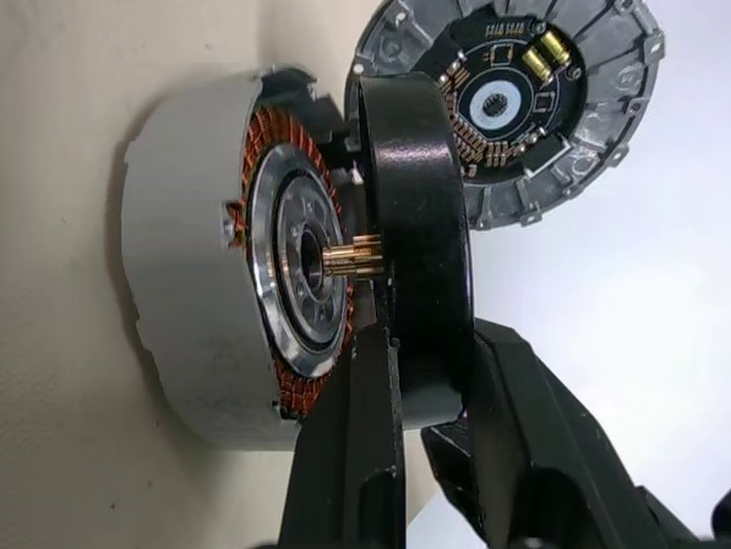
| the motor housing at [205, 303] distance to camera | 0.089 m |
| depth to the spoked rotor at [412, 243] | 0.085 m |
| distance between the motor housing at [205, 303] and the spoked rotor at [412, 243] | 0.039 m |
| 3D distance between pixel [697, 403] and pixel [359, 390] | 0.570 m |
| camera-nearest of pixel [16, 507] and pixel [107, 18] | Pixel [16, 507] |
| farther of pixel [124, 7] and pixel [359, 390] | Pixel [124, 7] |
| pixel [697, 403] distance to camera | 0.504 m |
